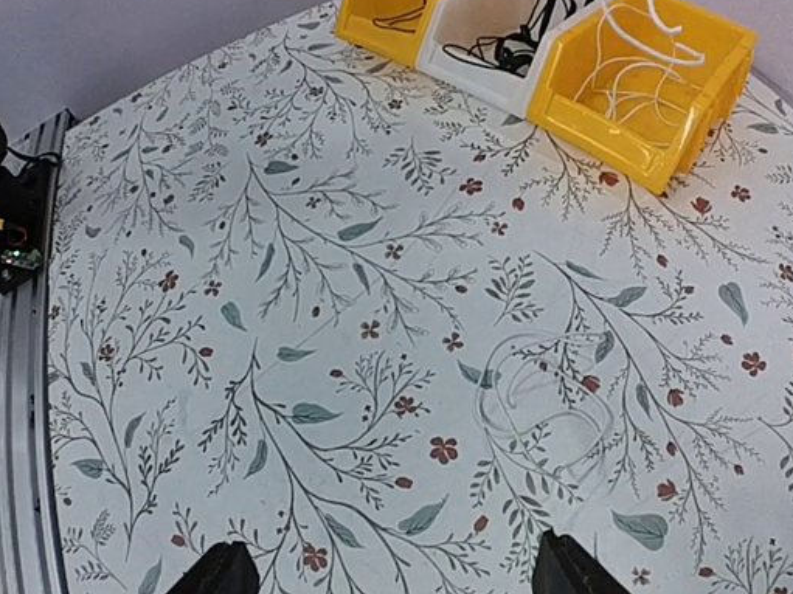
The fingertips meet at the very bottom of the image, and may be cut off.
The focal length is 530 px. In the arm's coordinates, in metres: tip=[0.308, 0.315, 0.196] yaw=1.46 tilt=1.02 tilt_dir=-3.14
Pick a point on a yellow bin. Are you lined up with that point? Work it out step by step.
Yellow bin: pixel (618, 145)
Going straight down, the gripper lands at: (458, 584)
Error right in the image ≈ 0.139 m
Error up in the image ≈ 0.260 m
Image right, in the arm's axes = (cos(yaw), sin(yaw)) = (cos(1.46), sin(1.46)) = (0.111, 0.994)
Image up, in the arm's axes = (-sin(yaw), cos(yaw)) = (-0.994, 0.111)
Move = error right × image right + error up × image up = 0.139 × (0.111, 0.994) + 0.260 × (-0.994, 0.111) = (-0.243, 0.167) m
Goal = tip + move = (0.308, 0.315) + (-0.243, 0.167) = (0.065, 0.482) m
Length of the move = √((-0.243)² + 0.167²) = 0.295 m
Lined up (within 0.02 m)? 0.295 ≥ 0.02, so no
